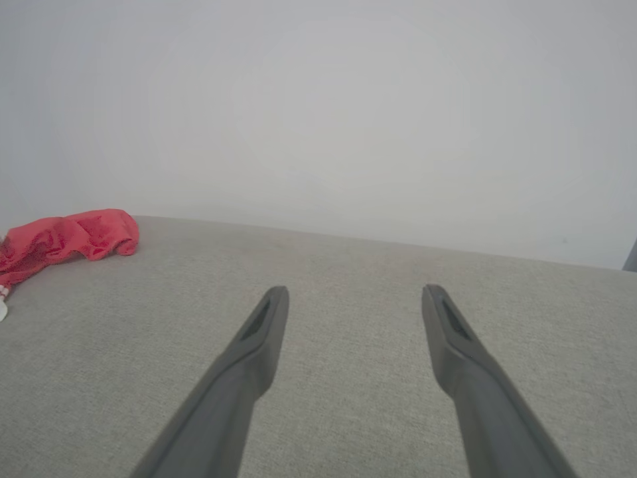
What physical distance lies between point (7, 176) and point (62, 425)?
90.5 cm

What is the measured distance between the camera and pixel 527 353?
258 millimetres

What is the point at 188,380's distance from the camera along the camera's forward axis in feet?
0.892

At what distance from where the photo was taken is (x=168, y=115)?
2.143 ft

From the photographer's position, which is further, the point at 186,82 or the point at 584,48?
the point at 186,82

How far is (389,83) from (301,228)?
1.059 feet

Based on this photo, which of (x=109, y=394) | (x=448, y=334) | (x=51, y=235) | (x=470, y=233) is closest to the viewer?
(x=448, y=334)

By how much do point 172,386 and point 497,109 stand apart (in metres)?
0.529

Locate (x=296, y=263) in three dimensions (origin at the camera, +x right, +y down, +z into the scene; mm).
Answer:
(-26, 30, 405)

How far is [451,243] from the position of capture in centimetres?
58.8

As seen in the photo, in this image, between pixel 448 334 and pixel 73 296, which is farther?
pixel 73 296

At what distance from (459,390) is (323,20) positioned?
548 mm

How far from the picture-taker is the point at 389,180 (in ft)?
1.874

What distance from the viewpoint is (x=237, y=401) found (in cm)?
7.3

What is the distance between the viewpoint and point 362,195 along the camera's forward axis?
0.602 metres

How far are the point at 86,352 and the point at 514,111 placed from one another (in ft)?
1.960

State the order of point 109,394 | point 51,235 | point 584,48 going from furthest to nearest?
point 51,235
point 584,48
point 109,394

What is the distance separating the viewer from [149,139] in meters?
0.696

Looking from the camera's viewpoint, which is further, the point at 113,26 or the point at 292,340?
the point at 113,26

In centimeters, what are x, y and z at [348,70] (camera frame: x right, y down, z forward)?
(4.7, -26.4, 50.6)

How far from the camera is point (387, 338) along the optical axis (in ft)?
0.932

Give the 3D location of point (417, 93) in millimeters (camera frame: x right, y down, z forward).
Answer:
(152, -224, 488)

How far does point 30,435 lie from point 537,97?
66.3cm
